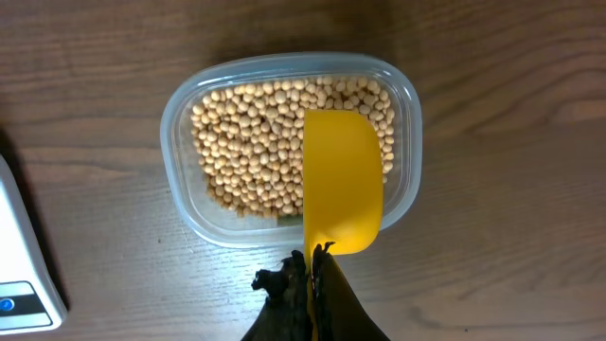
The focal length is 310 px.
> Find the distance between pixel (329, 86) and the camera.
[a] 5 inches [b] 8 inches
[b]
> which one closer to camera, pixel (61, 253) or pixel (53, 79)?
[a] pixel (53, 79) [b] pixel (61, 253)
[a]
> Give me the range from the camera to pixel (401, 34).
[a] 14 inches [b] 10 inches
[b]
